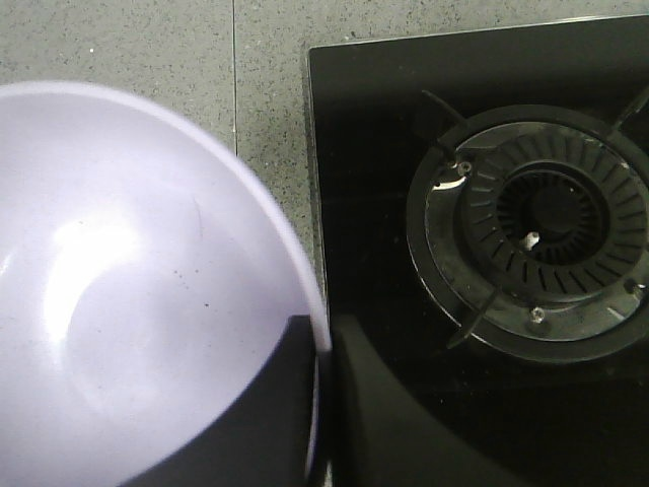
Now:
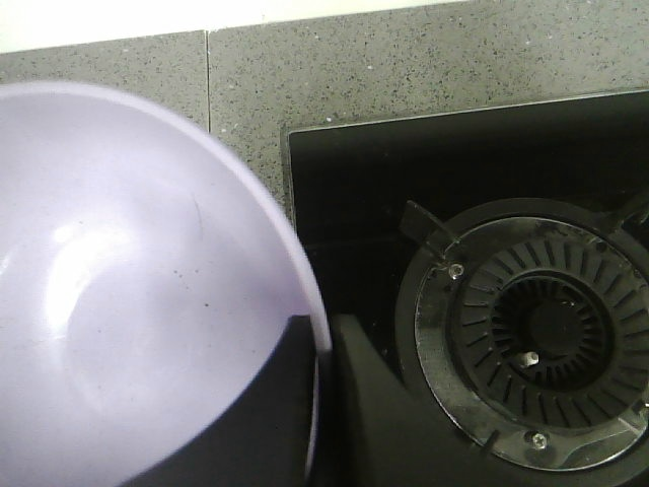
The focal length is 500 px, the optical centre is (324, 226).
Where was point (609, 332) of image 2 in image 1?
[605, 215]
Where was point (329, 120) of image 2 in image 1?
[346, 38]
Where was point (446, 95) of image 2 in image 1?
[458, 18]
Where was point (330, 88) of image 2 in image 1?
[348, 10]
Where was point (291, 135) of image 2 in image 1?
[311, 50]
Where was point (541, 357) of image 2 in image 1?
[541, 236]
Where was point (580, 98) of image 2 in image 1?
[584, 21]
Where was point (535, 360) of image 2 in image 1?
[536, 238]
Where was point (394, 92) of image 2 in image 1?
[409, 14]
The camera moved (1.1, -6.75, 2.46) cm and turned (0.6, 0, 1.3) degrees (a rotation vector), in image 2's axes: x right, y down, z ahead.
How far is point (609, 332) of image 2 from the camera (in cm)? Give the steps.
Match in image 1: (605, 215)
Lens distortion: small
Without the rotation = (605, 215) rotated by (-0.6, 0, -1.3) degrees = (605, 214)
Disparity in y = 214 - 332 = -118 px
Pixels from centre = 214 - 226 = -12 px
Depth = (focal length * move down - pixels from centre * move ahead) / disparity = (500 * (-6.75) - (-12) * 2.46) / (-118) = (-3375 - (-29.52)) / (-118) = -3345.48 / (-118) = 28.4 cm
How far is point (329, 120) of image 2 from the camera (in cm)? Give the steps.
Match in image 1: (346, 38)
Lens distortion: small
Without the rotation = (346, 38) rotated by (-0.6, 0, -1.3) degrees = (342, 44)
Disparity in y = 44 - 120 = -76 px
Pixels from centre = 44 - 226 = -182 px
Depth = (focal length * move down - pixels from centre * move ahead) / disparity = (500 * (-6.75) - (-182) * 2.46) / (-76) = (-3375 - (-447.72)) / (-76) = -2927.28 / (-76) = 38.5 cm
